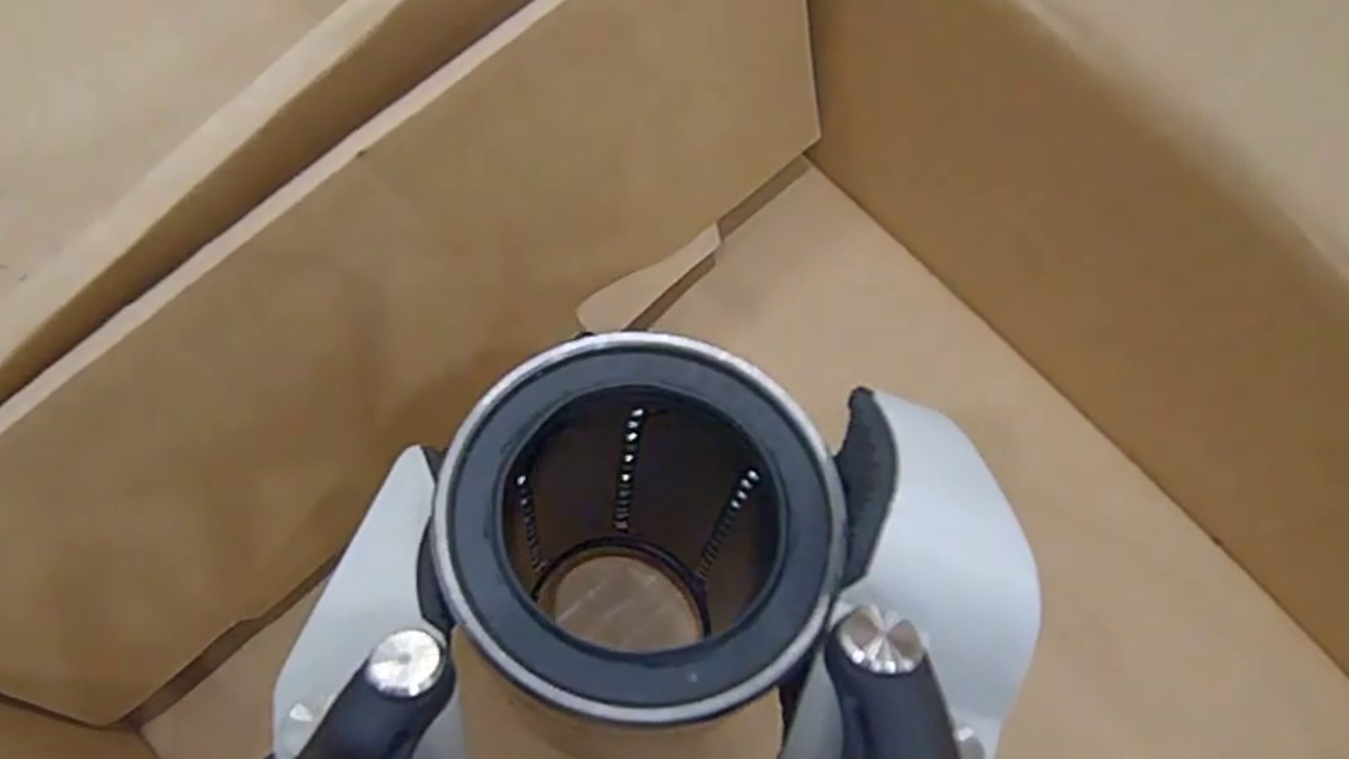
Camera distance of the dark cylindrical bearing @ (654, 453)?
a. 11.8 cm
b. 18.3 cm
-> a. 11.8 cm
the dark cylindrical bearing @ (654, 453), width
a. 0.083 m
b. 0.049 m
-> b. 0.049 m
